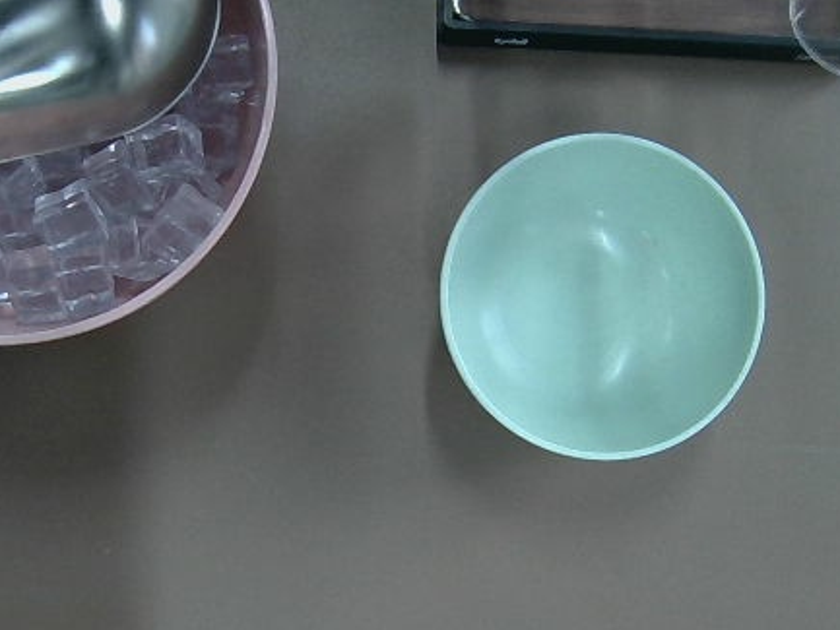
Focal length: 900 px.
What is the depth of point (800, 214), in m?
0.433
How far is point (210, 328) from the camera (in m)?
0.415
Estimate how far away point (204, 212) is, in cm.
35.0
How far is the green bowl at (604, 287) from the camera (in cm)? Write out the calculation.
Physical span ≈ 13.6 cm
Edges: (602, 134), (602, 458)
Span in the image = 458 - 134 = 324 px
Distance from the camera = focal length * physical span / span in the image = 900 * 13.6 / 324 = 37.8 cm
